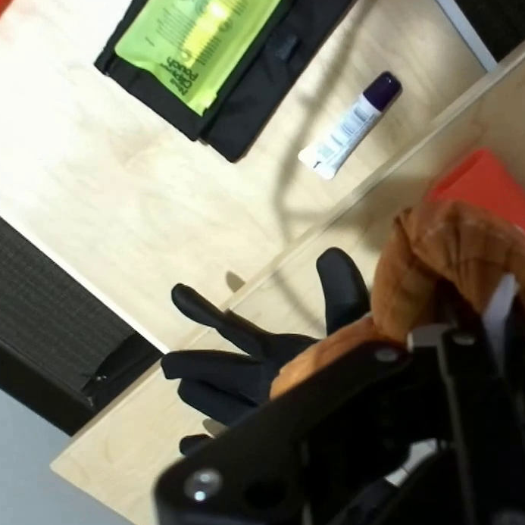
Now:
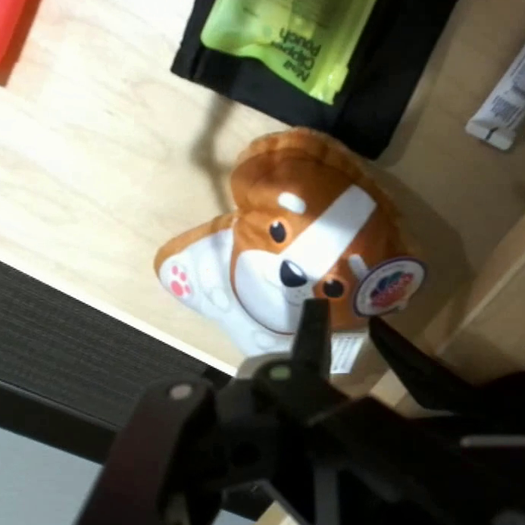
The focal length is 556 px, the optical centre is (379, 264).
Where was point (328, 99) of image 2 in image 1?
[199, 111]
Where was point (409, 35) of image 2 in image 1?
[265, 82]
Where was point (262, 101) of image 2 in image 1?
[151, 101]
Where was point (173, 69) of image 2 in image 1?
[95, 63]
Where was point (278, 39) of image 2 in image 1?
[165, 63]
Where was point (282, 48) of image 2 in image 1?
[168, 70]
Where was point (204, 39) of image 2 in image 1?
[116, 50]
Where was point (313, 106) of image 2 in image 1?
[188, 114]
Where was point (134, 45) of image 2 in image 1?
[75, 40]
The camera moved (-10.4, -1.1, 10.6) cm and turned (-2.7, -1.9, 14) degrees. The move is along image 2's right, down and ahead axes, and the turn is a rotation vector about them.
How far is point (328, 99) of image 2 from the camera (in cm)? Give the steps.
In image 1: (199, 111)
Lens distortion: small
With the camera's turn undone = (199, 111) rotated by (2.7, 1.9, -14) degrees = (182, 131)
Parallax in x = 182 - 328 = -146 px
Pixels from centre = 182 - 379 = -197 px
Depth = (focal length * move right - pixels from centre * move ahead) / parallax = (556 * (-10.4) - (-197) * 10.6) / (-146) = (-5782.4 - (-2088.2)) / (-146) = -3694.2 / (-146) = 25.3 cm
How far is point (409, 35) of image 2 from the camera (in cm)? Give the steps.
In image 1: (265, 82)
Lens distortion: small
With the camera's turn undone = (265, 82) rotated by (2.7, 1.9, -14) degrees = (238, 86)
Parallax in x = 238 - 409 = -171 px
Pixels from centre = 238 - 379 = -141 px
Depth = (focal length * move right - pixels from centre * move ahead) / parallax = (556 * (-10.4) - (-141) * 10.6) / (-171) = (-5782.4 - (-1494.6)) / (-171) = -4287.8 / (-171) = 25.1 cm
